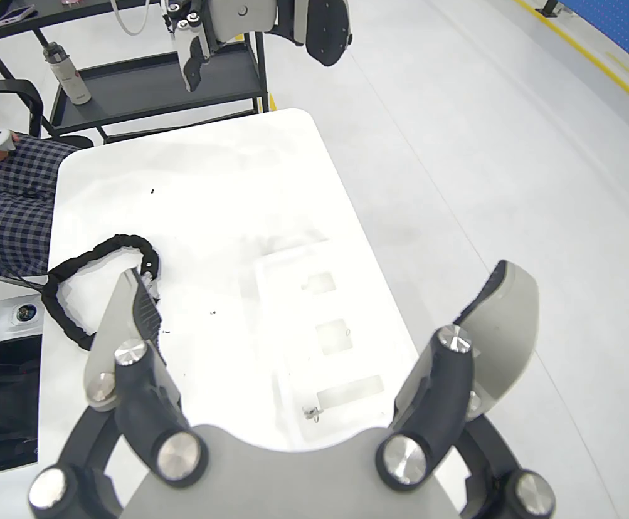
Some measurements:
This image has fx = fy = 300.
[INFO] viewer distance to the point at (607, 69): 197.5 centimeters.
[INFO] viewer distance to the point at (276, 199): 61.3 centimeters.
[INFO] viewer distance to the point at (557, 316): 118.3 centimeters.
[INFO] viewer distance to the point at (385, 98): 170.9 centimeters.
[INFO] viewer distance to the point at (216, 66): 113.9 centimeters.
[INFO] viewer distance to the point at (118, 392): 7.6 centimeters.
